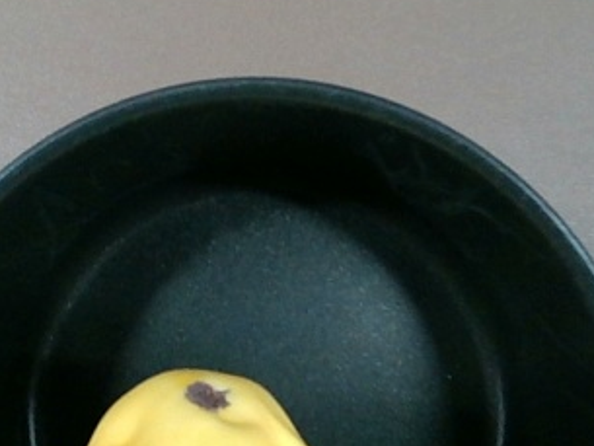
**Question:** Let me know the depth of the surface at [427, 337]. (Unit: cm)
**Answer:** ~24.4 cm.

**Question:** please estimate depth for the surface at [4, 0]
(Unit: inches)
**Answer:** ~10.2 in.

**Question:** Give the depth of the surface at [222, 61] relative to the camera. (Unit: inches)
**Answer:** ~10.1 in.

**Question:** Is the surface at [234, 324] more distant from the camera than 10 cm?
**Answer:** Yes.

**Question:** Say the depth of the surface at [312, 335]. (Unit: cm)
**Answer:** ~24.6 cm.

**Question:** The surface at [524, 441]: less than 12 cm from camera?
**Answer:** No.

